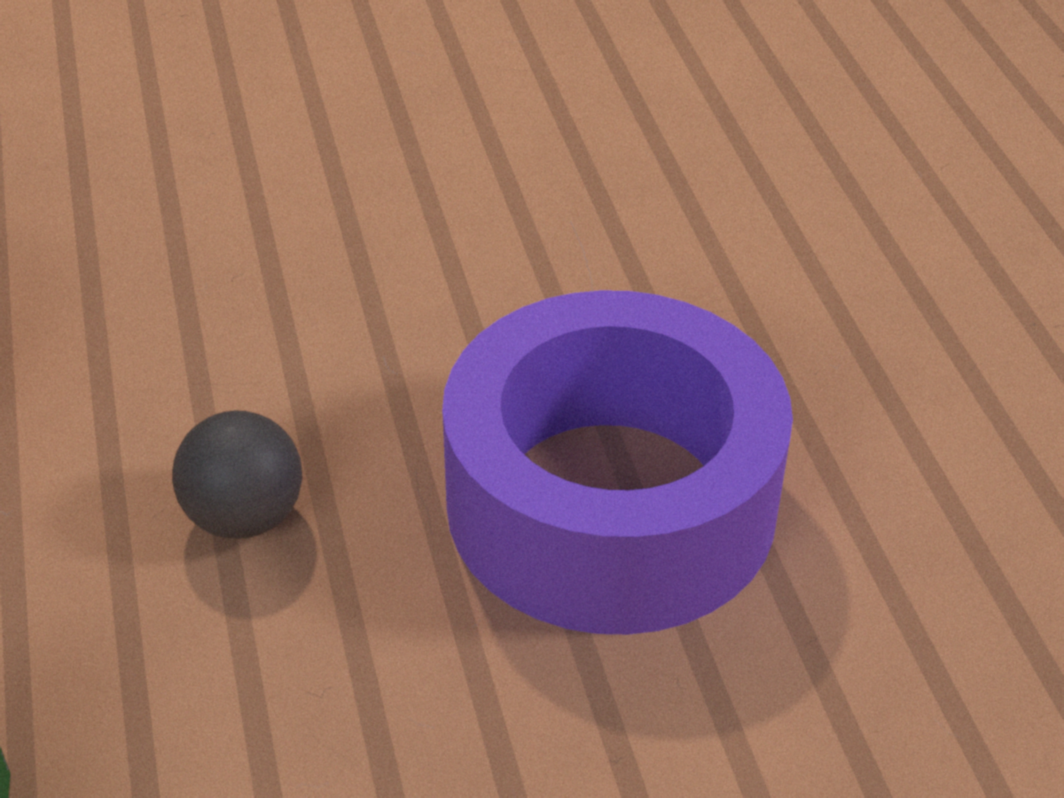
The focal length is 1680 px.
depth reading for the ball located at 237,474: 53.6 cm
the spot at pixel 534,626/the spot at pixel 555,291 farther from lens: the spot at pixel 555,291
the spot at pixel 280,368 z distance from camera: 62.6 cm
distance the ball located at 237,474 to the spot at pixel 227,505: 1.1 cm
